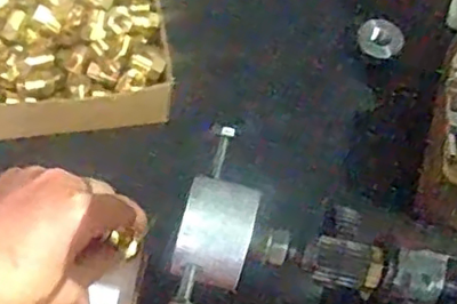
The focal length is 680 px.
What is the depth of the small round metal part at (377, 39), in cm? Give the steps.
Endpoints: (356, 39), (404, 39)
Real span ≈ 3.9 cm
Span in the image = 404 - 356 = 48 px
Distance = focal length · real span / span in the image = 680 · 3.9 / 48 = 55.2 cm
